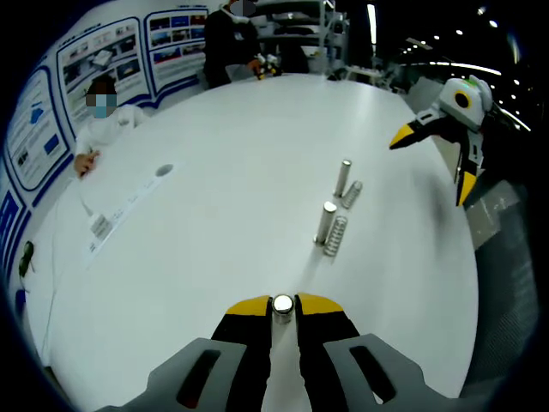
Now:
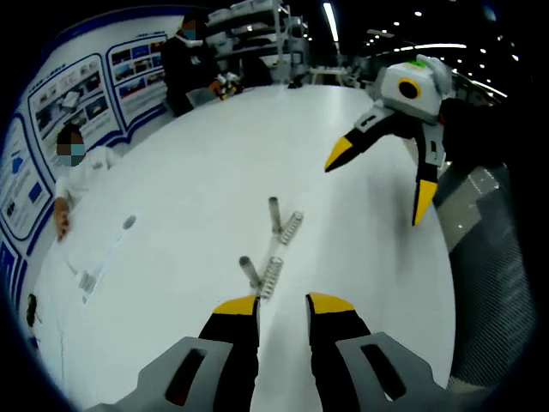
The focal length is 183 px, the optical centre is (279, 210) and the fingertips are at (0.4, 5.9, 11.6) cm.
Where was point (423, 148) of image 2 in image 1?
[467, 149]
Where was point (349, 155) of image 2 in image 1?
[409, 140]
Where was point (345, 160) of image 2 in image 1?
[406, 144]
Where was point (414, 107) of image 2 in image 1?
[464, 115]
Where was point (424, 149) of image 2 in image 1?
[467, 150]
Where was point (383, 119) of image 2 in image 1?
[438, 119]
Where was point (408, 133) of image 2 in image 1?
[452, 137]
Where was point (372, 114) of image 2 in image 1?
[429, 113]
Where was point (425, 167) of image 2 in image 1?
[468, 163]
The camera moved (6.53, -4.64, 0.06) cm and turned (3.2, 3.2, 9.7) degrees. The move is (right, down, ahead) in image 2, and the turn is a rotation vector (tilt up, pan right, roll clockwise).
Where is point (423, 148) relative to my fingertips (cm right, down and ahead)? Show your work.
Match in image 1: (467, 149)
Lens distortion: too large to triangulate
Depth ≈ 14.9 cm
Right of the camera ≈ 16.2 cm
Down from the camera ≈ -6.9 cm
Offset = (right, down, depth) − fingertips = (16.2, -6.9, 14.9) − (0.4, 5.9, 11.6) = (15.8, -12.8, 3.3) cm
Between the fingers? no
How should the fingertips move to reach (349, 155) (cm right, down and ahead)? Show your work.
Match in image 1: (409, 140)
Lens distortion: too large to triangulate
Depth ≈ 20.5 cm
Right of the camera ≈ 8.6 cm
Down from the camera ≈ -6.7 cm
Offset = (right, down, depth) − fingertips = (8.6, -6.7, 20.5) − (0.4, 5.9, 11.6) = (8.2, -12.6, 8.9) cm
Between the fingers? no
